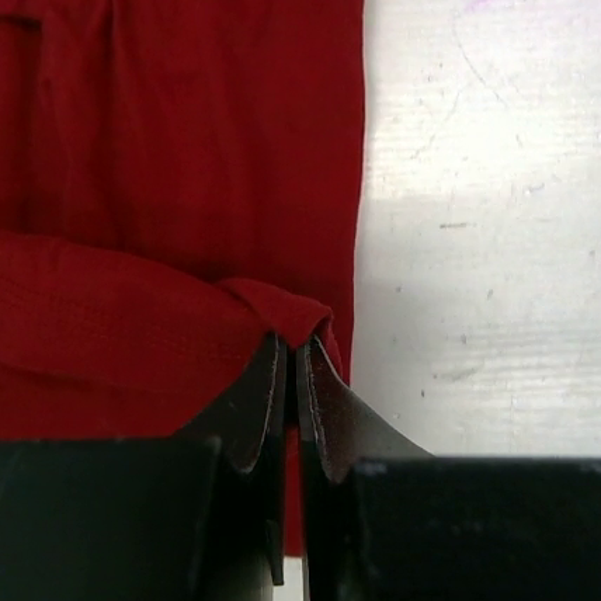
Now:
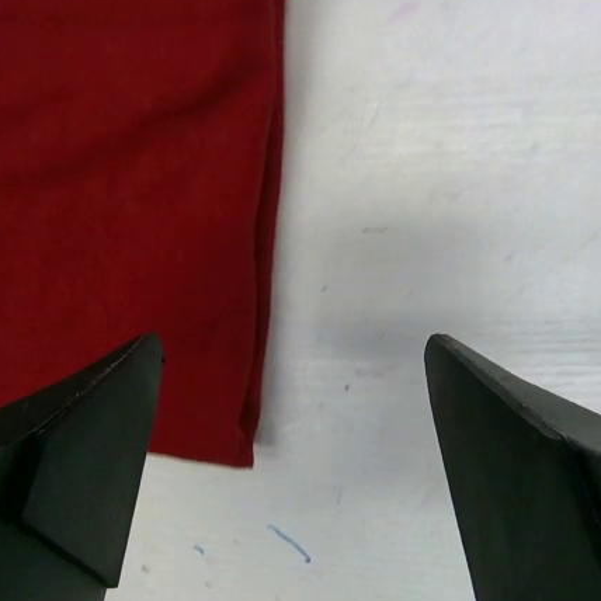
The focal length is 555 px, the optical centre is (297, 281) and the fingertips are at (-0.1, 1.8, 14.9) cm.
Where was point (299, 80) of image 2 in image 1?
[376, 71]
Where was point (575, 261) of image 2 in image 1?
out of view
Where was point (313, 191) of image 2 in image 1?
[388, 185]
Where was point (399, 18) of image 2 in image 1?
[478, 5]
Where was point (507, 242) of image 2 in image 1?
[592, 235]
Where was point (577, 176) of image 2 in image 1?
out of view
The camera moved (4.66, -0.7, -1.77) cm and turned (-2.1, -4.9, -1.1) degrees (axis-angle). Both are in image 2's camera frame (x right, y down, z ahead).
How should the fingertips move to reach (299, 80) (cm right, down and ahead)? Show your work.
In image 1: (376, 71)
Lens distortion: small
With the camera's turn undone = (376, 71) rotated by (2.1, 4.9, 1.1) degrees = (431, 46)
Shift in x = 431 − 299 = 132 px
Pixels from centre = 431 − 297 = 134 px
Depth = (focal length × move right − pixels from centre × move ahead) / shift = (555 × 4.66 − 134 × (-1.77)) / 132 = (2586.3 − (-237.18)) / 132 = 2823.48 / 132 = 21.4 cm
Right of the camera = (x − centre x) × depth / focal length = (299 − 297) × 21.4 / 555 = 0.1 cm
Down from the camera = (y − centre y) × depth / focal length = (80 − 281) × 21.4 / 555 = -7.8 cm
From the fingertips = (right, down, depth) − fingertips = (0.1, -7.8, 21.4) − (-0.1, 1.8, 14.9) = (0.2, -9.6, 6.5) cm
Between the fingers? no
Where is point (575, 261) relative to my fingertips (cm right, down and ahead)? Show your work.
In image 1: out of view, so can't triangulate
Depth by eye ≈ 20.8 cm
Right of the camera = (x − centre x) × depth / focal length = (575 − 297) × 20.8 / 555 = 10.4 cm
Down from the camera = (y − centre y) × depth / focal length = (261 − 281) × 20.8 / 555 = -0.7 cm
From the fingertips = (right, down, depth) − fingertips = (10.4, -0.7, 20.8) − (-0.1, 1.8, 14.9) = (10.5, -2.5, 5.9) cm
Between the fingers? no
